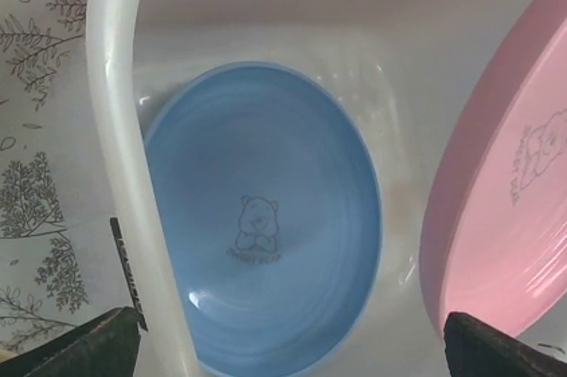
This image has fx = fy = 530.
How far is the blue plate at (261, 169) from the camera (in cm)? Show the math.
Physical size ≈ 20.0 cm
Opposite edges: (234, 65), (311, 368)
Size in pixels = √((311 − 234)² + (368 − 65)²) = 313 px
Distance = focal length × physical size / size in pixels = 530 × 20.0 / 313 = 33.9 cm
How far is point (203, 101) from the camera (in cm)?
30.6
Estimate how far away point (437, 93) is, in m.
0.41
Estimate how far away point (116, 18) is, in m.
0.14
